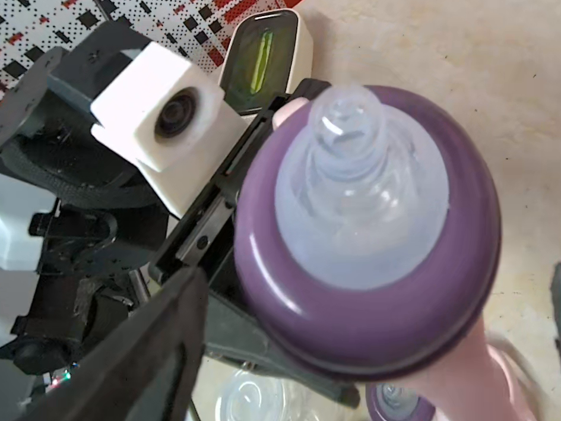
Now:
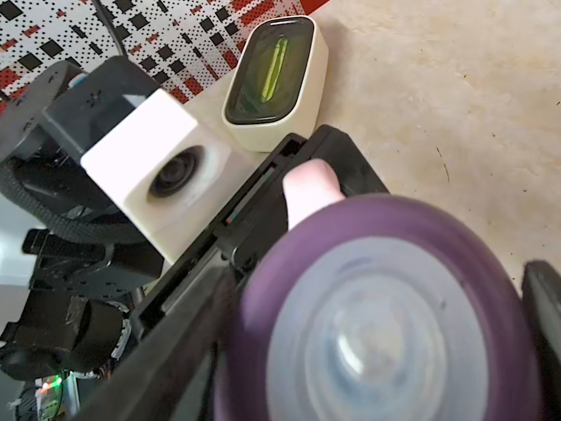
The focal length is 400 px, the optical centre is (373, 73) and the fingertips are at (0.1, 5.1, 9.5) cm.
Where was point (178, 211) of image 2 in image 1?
[182, 149]
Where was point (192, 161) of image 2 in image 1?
[189, 104]
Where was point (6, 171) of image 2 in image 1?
[12, 148]
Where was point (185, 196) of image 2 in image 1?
[187, 136]
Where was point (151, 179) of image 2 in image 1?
[155, 116]
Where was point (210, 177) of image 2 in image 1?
[208, 120]
